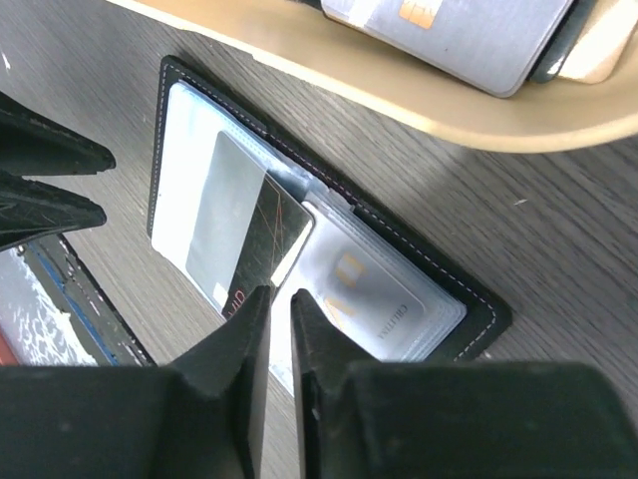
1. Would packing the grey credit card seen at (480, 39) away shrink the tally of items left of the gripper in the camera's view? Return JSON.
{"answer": "no"}
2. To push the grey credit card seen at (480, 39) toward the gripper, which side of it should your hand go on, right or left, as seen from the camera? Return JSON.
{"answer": "right"}
